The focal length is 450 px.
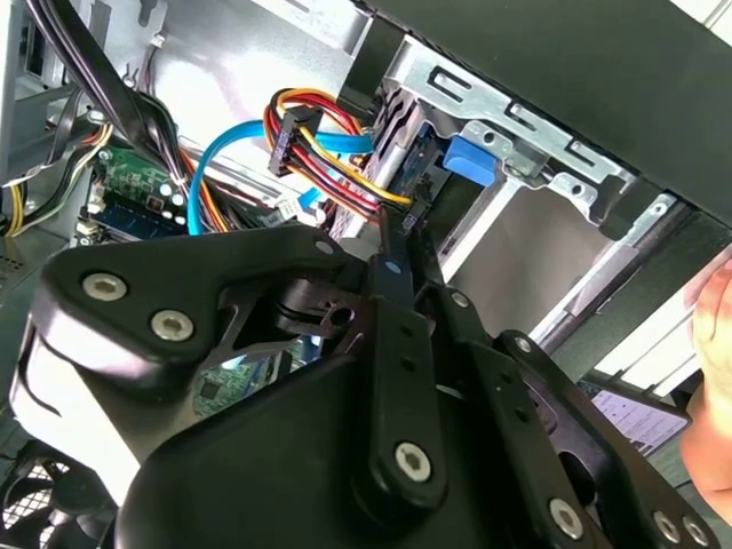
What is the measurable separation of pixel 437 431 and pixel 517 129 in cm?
9.5

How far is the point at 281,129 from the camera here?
0.148 m

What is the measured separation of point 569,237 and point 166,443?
19.2cm

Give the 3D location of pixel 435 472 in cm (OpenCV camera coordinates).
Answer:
(1.0, 2.9, 6.5)

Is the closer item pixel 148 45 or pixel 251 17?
pixel 148 45

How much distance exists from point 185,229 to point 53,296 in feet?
0.841

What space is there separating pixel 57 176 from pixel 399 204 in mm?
271

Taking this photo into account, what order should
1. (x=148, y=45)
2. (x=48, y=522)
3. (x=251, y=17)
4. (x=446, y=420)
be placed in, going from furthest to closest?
(x=48, y=522), (x=251, y=17), (x=148, y=45), (x=446, y=420)

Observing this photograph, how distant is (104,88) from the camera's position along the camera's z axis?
0.558 ft

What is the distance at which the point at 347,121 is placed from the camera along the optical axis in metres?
0.189

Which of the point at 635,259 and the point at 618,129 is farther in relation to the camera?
the point at 635,259

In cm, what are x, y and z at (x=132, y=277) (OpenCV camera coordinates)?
(-3.9, 0.1, 7.6)

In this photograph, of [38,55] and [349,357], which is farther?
[38,55]

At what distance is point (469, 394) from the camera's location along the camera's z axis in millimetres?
93

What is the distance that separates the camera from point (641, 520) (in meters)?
0.079

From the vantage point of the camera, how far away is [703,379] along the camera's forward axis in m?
0.422

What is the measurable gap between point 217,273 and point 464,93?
84 mm

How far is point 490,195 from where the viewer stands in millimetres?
160

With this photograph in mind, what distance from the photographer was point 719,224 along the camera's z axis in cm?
14.0

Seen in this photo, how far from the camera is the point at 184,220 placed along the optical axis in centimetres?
30.7

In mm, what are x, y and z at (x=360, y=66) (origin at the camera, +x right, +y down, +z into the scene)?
(-1, -56, 122)

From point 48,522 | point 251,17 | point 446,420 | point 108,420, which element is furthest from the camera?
point 48,522
